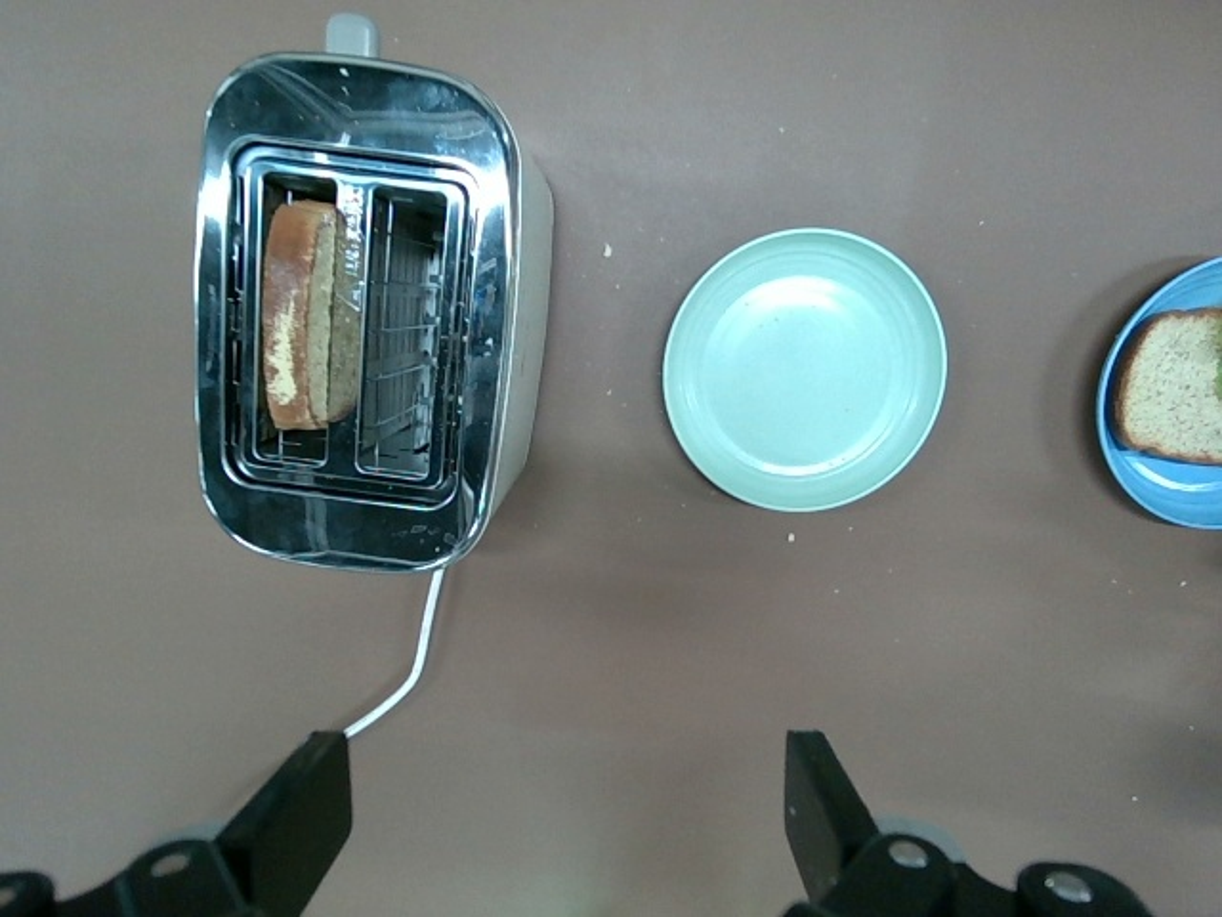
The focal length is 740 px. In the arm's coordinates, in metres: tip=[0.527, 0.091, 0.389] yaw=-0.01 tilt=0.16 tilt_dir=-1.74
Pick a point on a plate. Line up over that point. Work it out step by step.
Plate: at (804, 367)
Spot straight below the gripper: (615, 421)
Error right in the picture ≈ 0.138 m
Error up in the picture ≈ 0.037 m
Picture right, in the arm's axes = (cos(yaw), sin(yaw)) = (cos(-0.01), sin(-0.01)) = (1.000, -0.010)
Picture up, in the arm's axes = (-sin(yaw), cos(yaw)) = (0.010, 1.000)
Move = error right × picture right + error up × picture up = 0.138 × (1.000, -0.010) + 0.037 × (0.010, 1.000) = (0.138, 0.036) m
Target = tip + move = (0.527, 0.091) + (0.138, 0.036) = (0.665, 0.127) m
Distance to move = √(0.138² + 0.036²) = 0.143 m
Lined up already (within 0.02 m)? 0.143 ≥ 0.02, so no
